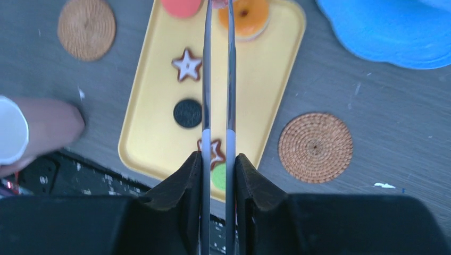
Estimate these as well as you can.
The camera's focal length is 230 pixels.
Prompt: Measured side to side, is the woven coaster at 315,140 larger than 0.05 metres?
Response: Yes.

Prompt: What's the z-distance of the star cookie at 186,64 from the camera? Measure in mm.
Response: 340 millimetres.

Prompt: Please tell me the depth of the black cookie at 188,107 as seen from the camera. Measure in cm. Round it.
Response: 35 centimetres.

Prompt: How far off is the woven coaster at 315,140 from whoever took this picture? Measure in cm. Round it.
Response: 34 centimetres.

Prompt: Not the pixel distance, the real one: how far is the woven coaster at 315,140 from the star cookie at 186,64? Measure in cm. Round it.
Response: 22 centimetres.

